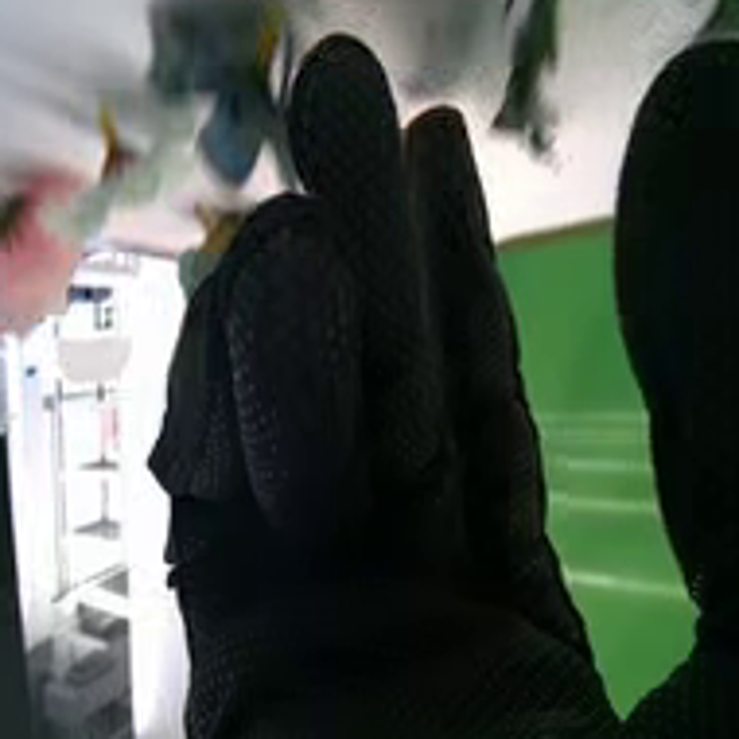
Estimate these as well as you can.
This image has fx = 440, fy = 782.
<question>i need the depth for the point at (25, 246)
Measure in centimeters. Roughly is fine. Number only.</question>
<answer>17</answer>
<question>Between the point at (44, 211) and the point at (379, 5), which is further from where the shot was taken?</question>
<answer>point at (44, 211)</answer>
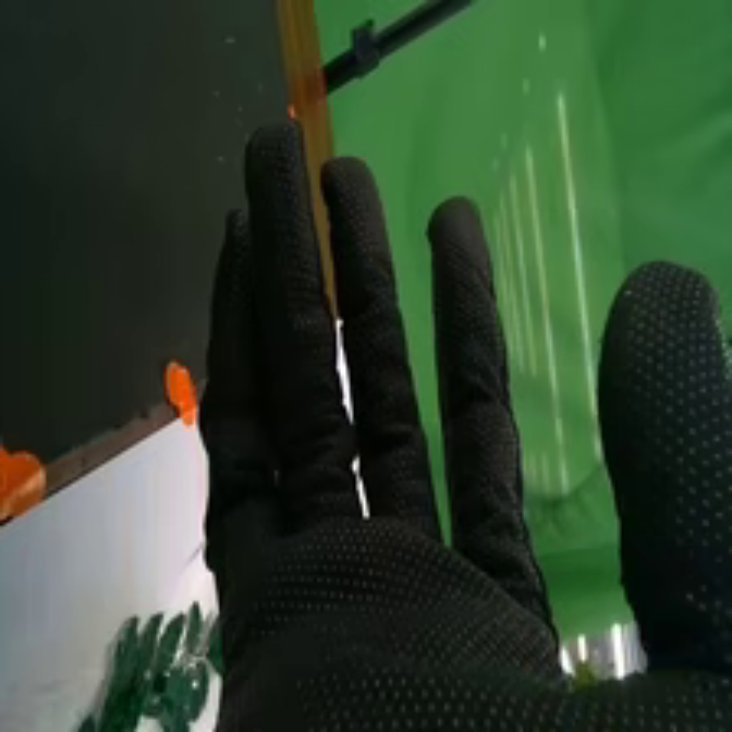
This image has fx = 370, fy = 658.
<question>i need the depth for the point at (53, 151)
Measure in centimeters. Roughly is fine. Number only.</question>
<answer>14</answer>
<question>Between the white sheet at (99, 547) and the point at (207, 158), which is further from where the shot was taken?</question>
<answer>point at (207, 158)</answer>
